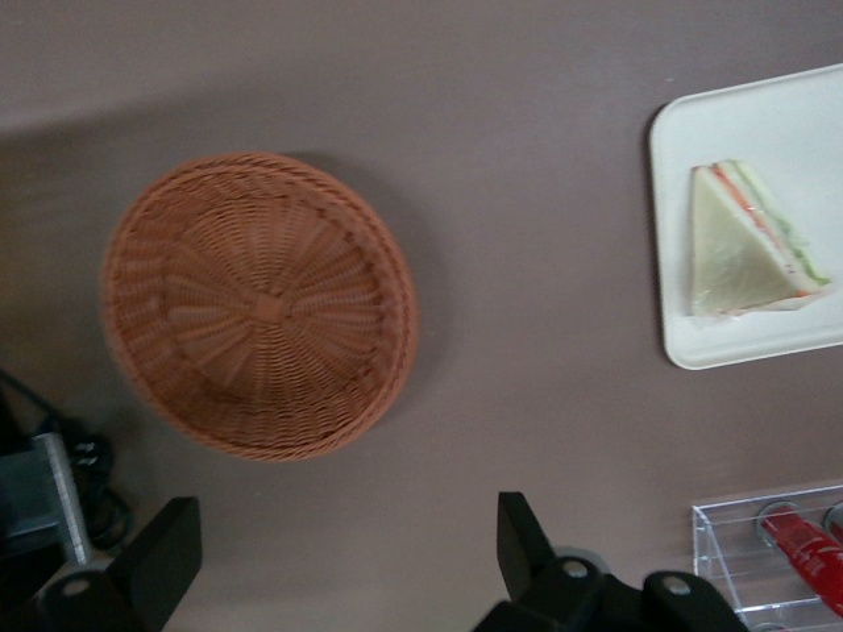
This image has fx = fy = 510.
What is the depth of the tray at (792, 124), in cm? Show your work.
Real size ≈ 26.8 cm
Opposite edges: (743, 84), (763, 359)
Size in pixels = √((763 − 743)² + (359 − 84)²) = 276 px
Depth = focal length × real size ÷ size in pixels = 510 × 26.8 ÷ 276 = 49.5 cm
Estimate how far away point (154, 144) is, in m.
0.477
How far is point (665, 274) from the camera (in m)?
0.502
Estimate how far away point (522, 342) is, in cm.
52.8
